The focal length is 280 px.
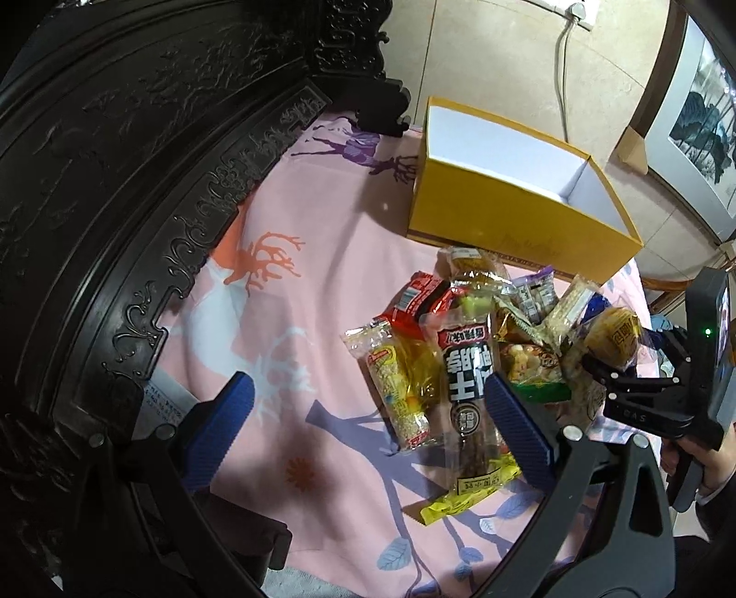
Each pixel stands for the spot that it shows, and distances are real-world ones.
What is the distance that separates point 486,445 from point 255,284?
273 mm

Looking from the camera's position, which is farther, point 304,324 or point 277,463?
point 304,324

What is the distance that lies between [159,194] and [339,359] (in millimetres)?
243

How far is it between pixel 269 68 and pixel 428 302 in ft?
1.300

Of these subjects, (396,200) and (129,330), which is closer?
(129,330)

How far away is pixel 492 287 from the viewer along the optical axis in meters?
0.285

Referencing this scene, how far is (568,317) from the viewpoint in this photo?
0.235 meters

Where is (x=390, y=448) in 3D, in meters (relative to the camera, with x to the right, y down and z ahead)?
(0.021, 0.141, 0.228)

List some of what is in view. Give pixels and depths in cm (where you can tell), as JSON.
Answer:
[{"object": "bun", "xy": [614, 338]}, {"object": "cable", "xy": [560, 68]}, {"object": "pink printed cloth", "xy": [322, 276], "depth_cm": 31.7}, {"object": "open yellow box", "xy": [515, 206], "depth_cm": 26.8}, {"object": "black-labelled packet", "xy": [466, 382], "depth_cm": 20.0}]

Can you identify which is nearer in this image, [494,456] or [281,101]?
[494,456]

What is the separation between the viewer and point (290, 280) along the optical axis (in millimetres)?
296

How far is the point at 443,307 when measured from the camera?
271 mm

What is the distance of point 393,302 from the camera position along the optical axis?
1.010 feet

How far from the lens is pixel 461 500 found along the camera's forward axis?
184 millimetres

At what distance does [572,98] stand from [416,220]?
485 mm

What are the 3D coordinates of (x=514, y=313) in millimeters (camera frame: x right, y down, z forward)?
(141, 20, 247)

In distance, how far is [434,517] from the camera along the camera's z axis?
18.5cm

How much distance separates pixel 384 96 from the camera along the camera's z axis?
0.433 metres
